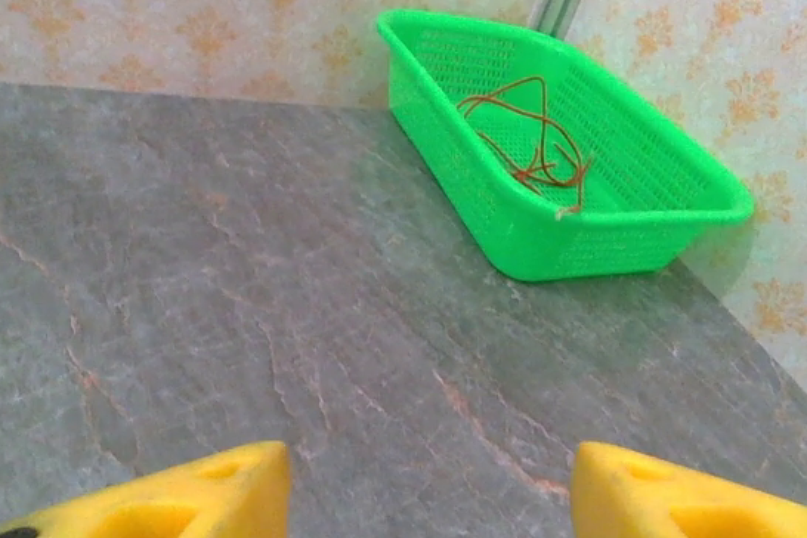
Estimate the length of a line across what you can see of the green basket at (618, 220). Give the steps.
Real size ~ 35.9 cm
Opposite edges: (377, 25), (668, 264)
Size in the image = sqrt((668 - 377)**2 + (264 - 25)**2) = 377 px
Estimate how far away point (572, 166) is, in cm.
65.7
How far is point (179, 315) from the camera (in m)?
0.357
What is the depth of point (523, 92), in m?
0.724
